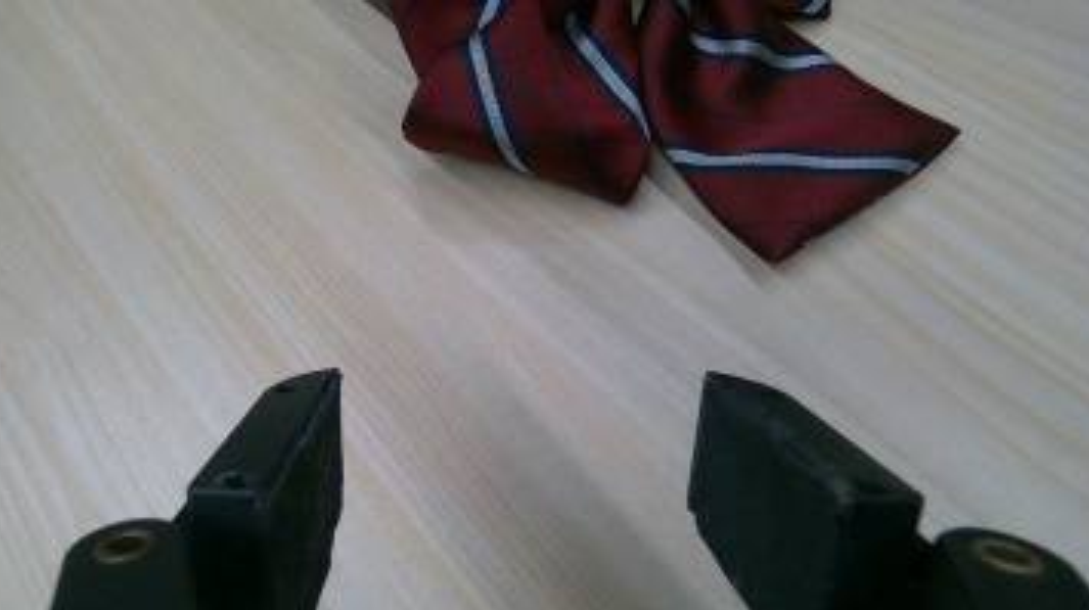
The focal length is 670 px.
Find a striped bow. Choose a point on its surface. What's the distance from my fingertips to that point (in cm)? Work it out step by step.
Where the fingertips would meet: pixel (506, 406), depth ≈ 11.2 cm
Striped bow: pixel (550, 93), depth ≈ 16.7 cm
Ahead = object depth - fingertip depth = 16.7 - 11.2 = 5.5 cm
Right of the fingertips ≈ 1.6 cm
Down from the fingertips ≈ -7.5 cm
Total distance = √(ahead² + right² + down²) = √(5.5² + 1.6² + (-7.5)²) = 9.4 cm
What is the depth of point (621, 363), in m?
0.169
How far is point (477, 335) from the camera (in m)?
0.177
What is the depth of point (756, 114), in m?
0.182
